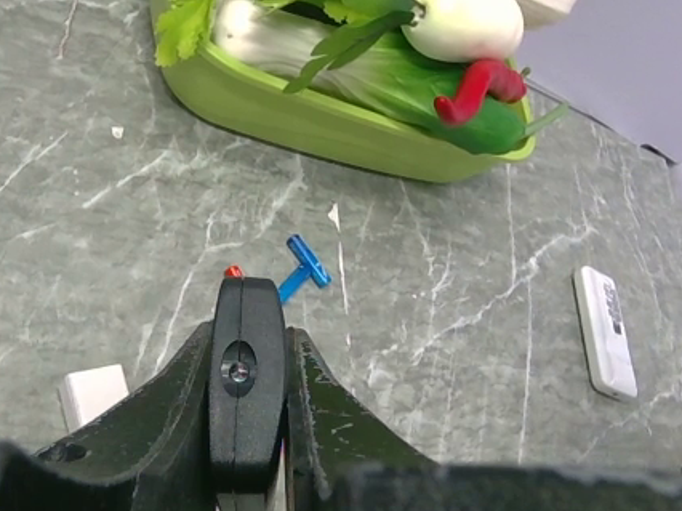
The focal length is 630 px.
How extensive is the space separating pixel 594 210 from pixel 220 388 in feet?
2.38

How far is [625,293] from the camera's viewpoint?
70.0 cm

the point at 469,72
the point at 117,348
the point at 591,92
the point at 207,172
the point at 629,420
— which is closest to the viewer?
the point at 117,348

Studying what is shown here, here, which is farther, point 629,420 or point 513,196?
point 513,196

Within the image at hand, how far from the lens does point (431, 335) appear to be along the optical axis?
499 millimetres

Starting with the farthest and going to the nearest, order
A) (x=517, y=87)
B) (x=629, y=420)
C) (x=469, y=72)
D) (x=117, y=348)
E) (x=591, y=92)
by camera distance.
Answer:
(x=591, y=92), (x=629, y=420), (x=517, y=87), (x=469, y=72), (x=117, y=348)

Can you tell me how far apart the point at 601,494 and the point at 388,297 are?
0.46 metres

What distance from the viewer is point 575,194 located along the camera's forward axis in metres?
0.74

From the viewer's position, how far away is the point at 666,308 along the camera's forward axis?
737mm

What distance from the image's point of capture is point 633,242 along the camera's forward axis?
77.0cm

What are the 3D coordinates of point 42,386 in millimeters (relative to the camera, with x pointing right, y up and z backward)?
(-157, -69, -314)

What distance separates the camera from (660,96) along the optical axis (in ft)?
2.84

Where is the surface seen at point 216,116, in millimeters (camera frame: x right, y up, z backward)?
(-91, 102, -453)

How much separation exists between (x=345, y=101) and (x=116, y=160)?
6.49 inches

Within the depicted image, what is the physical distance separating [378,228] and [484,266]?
0.12m

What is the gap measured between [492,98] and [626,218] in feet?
1.33

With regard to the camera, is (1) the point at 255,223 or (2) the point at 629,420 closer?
(1) the point at 255,223

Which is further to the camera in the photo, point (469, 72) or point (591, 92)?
point (591, 92)

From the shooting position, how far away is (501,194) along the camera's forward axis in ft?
2.15

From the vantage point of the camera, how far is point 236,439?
83 mm

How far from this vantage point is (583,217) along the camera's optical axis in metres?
0.73

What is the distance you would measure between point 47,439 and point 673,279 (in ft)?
2.39

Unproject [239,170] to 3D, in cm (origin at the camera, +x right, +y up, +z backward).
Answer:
(-7.7, 6.3, -46.5)
